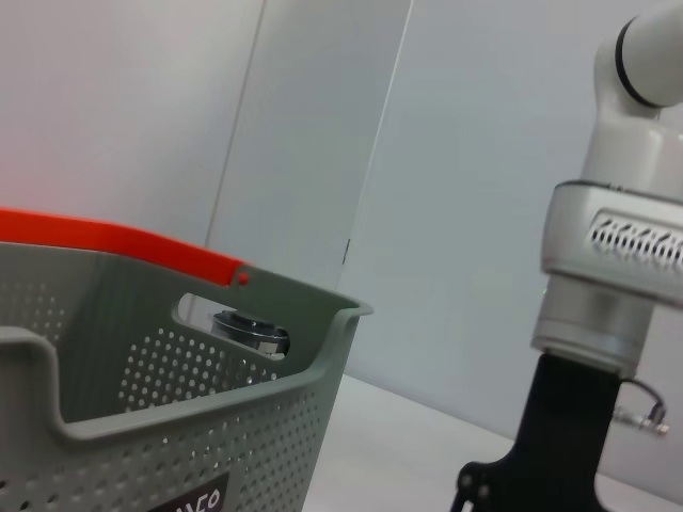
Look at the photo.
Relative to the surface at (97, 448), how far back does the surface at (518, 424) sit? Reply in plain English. The extra depth of the surface at (518, 424) over the surface at (97, 448) is 71.3 centimetres.
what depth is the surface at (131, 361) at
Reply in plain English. The surface at (131, 361) has a depth from the camera of 54.0 centimetres.
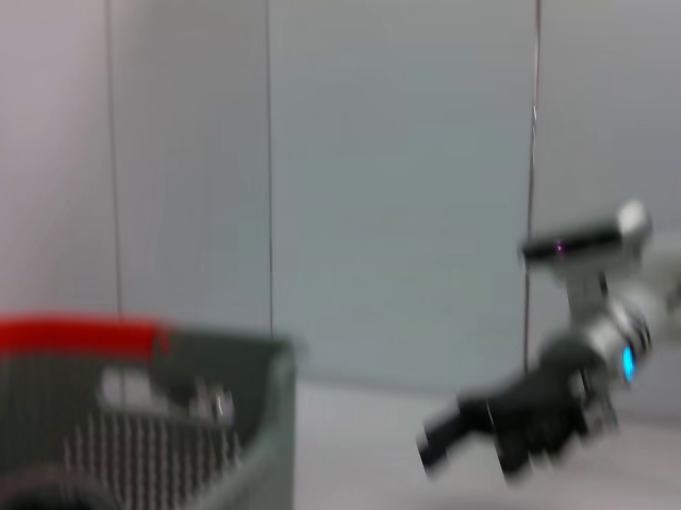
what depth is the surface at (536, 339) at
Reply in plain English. The surface at (536, 339) has a depth from the camera of 92.1 centimetres.
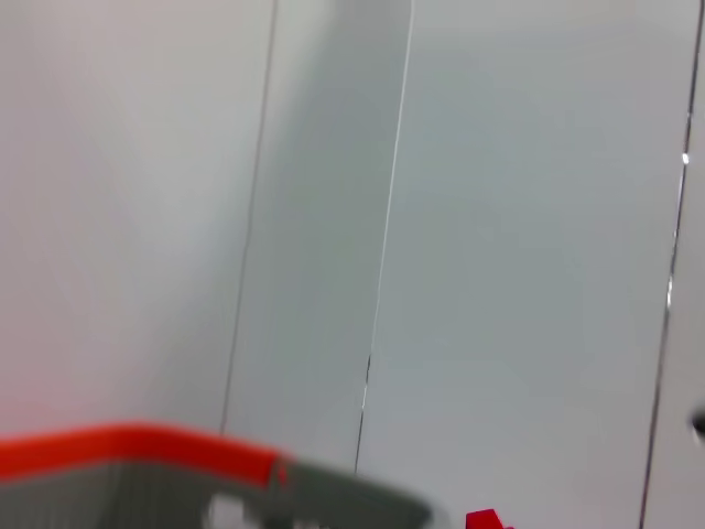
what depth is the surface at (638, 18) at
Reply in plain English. The surface at (638, 18) has a depth from the camera of 91.1 centimetres.
